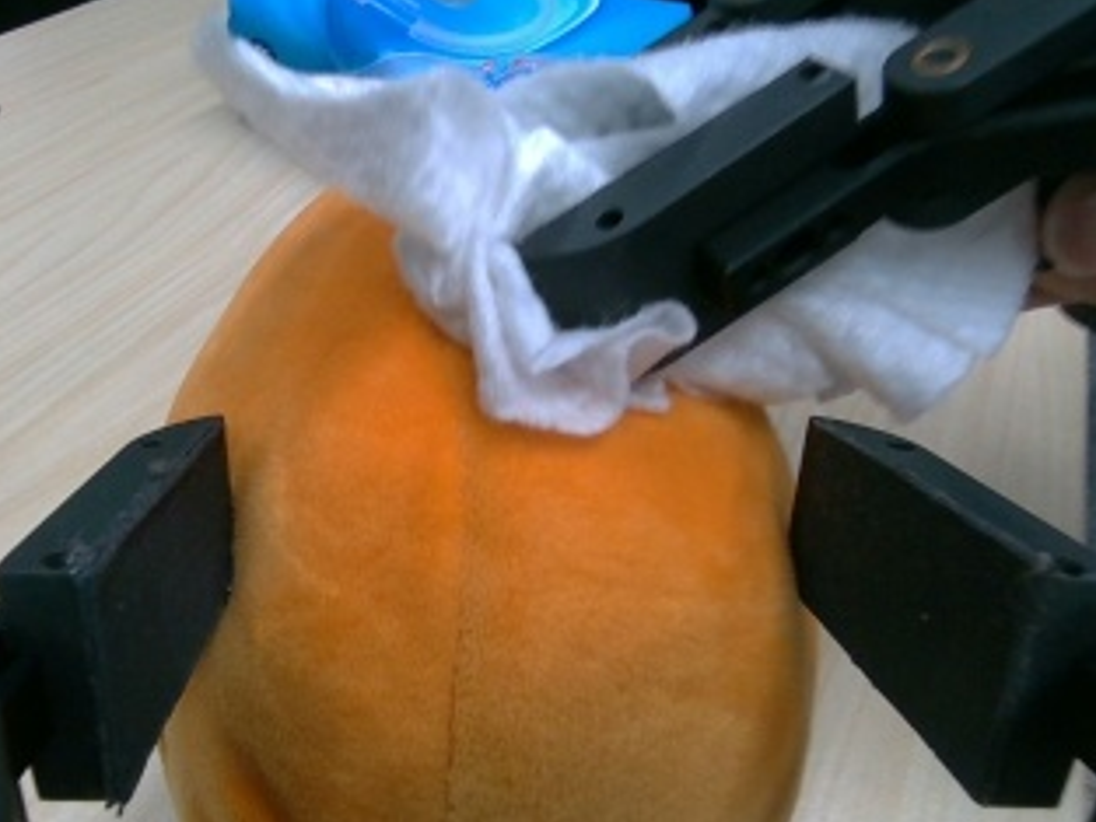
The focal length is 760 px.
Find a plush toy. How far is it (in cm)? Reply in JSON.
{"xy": [509, 655], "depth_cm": 7.4}
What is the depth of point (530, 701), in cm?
7.3
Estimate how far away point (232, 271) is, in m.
0.292
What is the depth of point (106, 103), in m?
0.399
